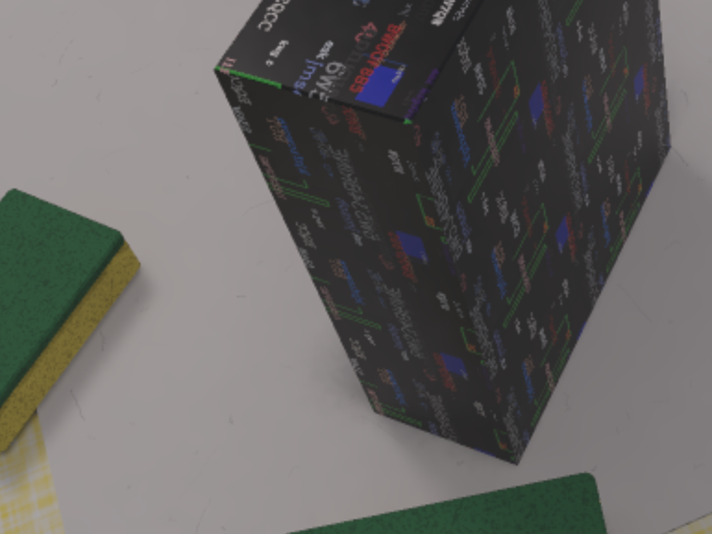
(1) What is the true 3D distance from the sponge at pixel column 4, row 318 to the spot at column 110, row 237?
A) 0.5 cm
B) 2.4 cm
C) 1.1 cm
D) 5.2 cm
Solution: D
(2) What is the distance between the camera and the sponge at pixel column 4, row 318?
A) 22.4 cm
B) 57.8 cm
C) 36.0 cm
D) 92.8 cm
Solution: B
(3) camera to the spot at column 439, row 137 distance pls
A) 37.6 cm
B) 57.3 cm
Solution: A
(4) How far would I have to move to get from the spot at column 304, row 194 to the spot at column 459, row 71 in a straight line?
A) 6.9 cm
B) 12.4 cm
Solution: A
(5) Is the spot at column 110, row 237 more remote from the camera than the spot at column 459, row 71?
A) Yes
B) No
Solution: A
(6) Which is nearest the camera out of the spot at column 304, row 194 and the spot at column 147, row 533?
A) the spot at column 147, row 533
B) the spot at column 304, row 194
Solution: B
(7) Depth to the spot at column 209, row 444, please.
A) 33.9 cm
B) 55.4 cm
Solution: B
